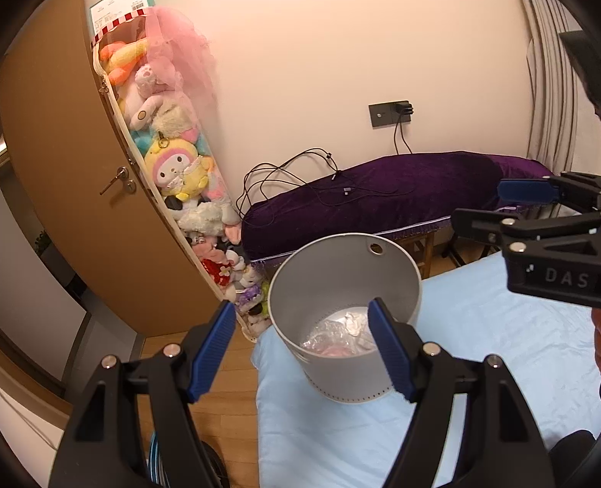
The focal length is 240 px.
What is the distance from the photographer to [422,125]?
2.524 feet

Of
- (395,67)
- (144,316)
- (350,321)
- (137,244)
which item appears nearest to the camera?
(350,321)

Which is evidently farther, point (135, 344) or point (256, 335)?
point (135, 344)

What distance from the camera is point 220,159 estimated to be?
82.5 centimetres

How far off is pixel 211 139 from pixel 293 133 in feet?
1.004

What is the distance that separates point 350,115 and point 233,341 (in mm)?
1233

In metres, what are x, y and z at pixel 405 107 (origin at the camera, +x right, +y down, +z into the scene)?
(0.375, -0.489, 0.680)

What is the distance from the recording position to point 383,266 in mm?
403

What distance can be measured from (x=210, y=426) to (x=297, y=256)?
1043 mm

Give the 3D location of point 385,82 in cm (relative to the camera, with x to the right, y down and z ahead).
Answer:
(31.1, -59.6, 67.6)

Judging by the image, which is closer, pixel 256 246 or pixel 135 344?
pixel 256 246

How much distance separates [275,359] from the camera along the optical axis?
1.799 ft

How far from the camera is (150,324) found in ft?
4.194

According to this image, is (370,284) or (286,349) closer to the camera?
(370,284)

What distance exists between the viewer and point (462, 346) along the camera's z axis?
418 millimetres

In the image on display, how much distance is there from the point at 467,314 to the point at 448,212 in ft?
1.202

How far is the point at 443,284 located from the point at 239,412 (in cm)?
100.9

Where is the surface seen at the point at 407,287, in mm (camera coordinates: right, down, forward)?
(173, 70, 348)

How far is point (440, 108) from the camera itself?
0.718 metres

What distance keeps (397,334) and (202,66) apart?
32.61 inches

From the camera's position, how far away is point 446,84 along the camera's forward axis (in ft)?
2.136

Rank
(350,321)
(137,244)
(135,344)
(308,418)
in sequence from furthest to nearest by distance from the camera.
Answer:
(135,344)
(137,244)
(350,321)
(308,418)

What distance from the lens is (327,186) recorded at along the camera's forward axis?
2.703ft
